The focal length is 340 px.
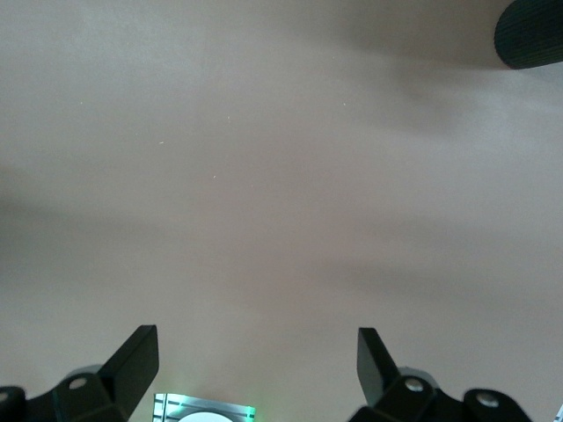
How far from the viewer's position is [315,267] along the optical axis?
57.8cm

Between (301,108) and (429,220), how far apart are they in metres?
0.273

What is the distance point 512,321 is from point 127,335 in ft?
2.279

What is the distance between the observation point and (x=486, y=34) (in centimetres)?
47.7

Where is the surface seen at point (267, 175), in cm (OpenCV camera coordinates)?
(-2.5, -5.8, 53.6)

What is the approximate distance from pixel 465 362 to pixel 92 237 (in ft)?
2.304

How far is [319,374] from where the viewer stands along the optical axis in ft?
2.093

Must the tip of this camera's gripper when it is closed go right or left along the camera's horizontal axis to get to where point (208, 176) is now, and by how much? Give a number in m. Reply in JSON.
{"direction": "left", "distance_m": 0.107}

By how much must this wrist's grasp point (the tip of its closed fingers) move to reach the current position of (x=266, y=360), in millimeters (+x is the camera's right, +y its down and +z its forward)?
(-22, 217, 468)

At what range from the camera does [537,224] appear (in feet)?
1.810

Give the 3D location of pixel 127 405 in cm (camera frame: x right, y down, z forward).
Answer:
(-5.6, 6.9, 12.0)

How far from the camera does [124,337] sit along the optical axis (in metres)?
0.623

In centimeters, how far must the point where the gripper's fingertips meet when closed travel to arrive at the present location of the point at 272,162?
39.1

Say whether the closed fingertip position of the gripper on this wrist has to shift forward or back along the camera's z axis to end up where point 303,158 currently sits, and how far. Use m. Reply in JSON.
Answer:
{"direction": "forward", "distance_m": 0.364}

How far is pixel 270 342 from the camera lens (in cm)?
62.0

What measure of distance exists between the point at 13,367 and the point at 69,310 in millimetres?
176

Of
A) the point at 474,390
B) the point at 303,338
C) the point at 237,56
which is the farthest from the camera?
the point at 303,338

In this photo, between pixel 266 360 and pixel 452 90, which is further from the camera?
pixel 266 360

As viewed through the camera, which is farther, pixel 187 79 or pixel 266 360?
pixel 266 360

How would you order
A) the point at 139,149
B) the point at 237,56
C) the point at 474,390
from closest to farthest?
the point at 474,390, the point at 237,56, the point at 139,149

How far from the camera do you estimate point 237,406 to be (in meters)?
0.662

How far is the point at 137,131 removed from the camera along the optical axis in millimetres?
520

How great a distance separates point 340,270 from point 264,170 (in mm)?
213

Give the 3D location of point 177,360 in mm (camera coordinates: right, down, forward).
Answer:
(-200, 279, 635)

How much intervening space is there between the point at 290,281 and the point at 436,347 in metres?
0.298

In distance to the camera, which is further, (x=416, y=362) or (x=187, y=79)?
(x=416, y=362)

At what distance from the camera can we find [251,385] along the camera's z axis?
64.7 centimetres
